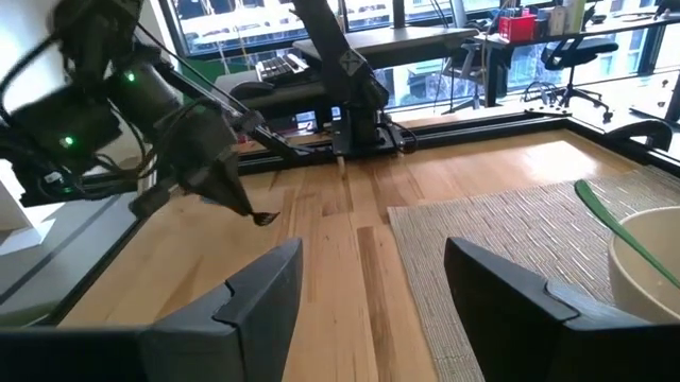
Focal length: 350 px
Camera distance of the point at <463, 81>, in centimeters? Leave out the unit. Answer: 318.4
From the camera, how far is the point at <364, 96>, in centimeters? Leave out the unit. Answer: 58.5
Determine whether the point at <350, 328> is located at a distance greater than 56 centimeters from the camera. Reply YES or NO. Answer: NO.
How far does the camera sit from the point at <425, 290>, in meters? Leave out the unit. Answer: 0.326
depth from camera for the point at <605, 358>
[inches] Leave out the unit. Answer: 1.9
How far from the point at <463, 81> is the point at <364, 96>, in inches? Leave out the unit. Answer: 115.8
